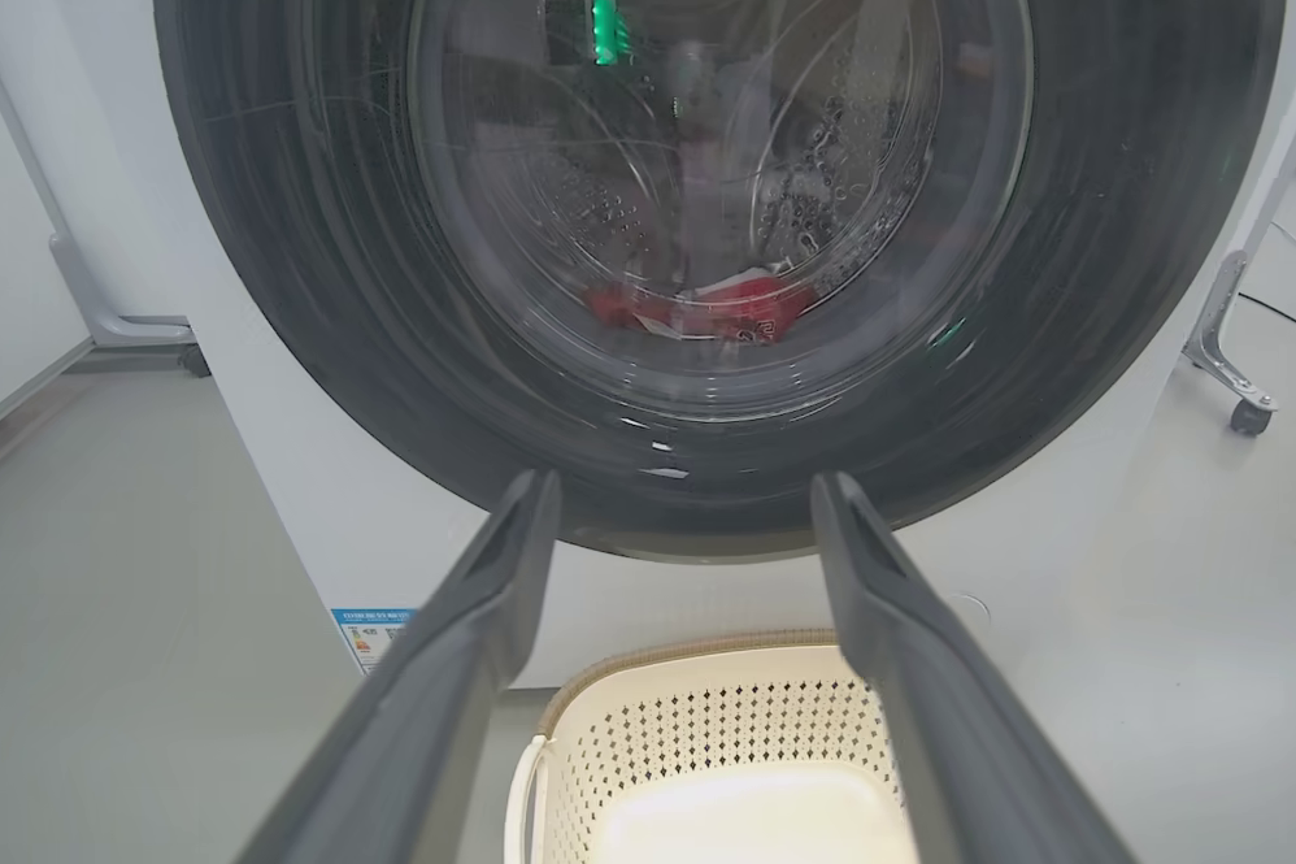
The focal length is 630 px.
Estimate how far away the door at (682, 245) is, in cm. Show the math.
Physical size: about 46.3 cm
Edges: (224, 245), (1210, 245)
Size in the image = 1210 - 224 = 986 px
Distance = focal length * physical size / size in the image = 630 * 46.3 / 986 = 29.6 cm
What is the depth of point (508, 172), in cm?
33.6
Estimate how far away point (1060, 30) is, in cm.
27.1
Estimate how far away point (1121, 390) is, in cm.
37.7
